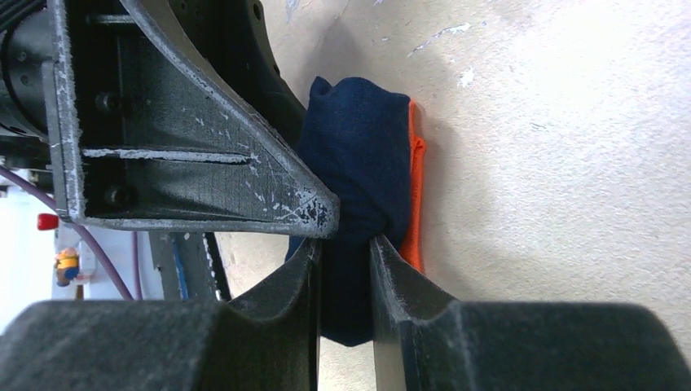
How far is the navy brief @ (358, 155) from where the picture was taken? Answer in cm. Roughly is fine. 13 cm
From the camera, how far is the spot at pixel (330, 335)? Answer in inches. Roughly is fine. 5 in
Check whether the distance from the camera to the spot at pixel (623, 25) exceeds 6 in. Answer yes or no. No
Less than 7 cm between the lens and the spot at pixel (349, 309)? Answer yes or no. No
